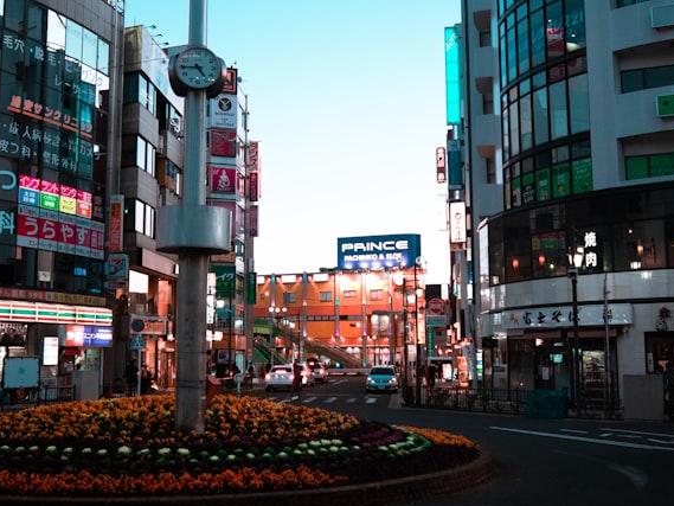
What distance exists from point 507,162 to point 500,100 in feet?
13.3

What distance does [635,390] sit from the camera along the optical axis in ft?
87.5

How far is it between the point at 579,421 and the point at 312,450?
17.0 m

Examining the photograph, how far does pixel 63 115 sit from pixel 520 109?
24.6 meters

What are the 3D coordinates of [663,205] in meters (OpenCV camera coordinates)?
(14.61, -2.12, 38.26)

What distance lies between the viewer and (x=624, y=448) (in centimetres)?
1767

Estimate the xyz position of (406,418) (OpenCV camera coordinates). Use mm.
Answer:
(2149, 5114, 26261)

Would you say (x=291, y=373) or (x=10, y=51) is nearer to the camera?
(x=10, y=51)

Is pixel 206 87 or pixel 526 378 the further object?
pixel 526 378

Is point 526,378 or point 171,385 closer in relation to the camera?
point 526,378

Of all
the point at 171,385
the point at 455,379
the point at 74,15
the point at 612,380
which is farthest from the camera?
the point at 455,379

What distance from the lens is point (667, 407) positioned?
26408 millimetres

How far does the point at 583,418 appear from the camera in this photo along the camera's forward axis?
27.1 meters

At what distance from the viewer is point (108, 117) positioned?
49.9 m

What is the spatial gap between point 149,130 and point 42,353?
682 inches

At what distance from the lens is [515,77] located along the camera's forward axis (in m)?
45.1

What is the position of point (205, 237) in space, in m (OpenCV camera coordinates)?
(-1.88, -0.22, 12.03)

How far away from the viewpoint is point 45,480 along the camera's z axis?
9.36 meters

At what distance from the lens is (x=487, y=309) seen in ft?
156

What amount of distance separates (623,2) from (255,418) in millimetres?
34938

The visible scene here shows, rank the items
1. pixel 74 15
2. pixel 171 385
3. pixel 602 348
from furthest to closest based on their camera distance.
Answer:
1. pixel 171 385
2. pixel 74 15
3. pixel 602 348

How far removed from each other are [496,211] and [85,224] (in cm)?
2303

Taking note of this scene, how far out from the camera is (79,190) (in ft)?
154
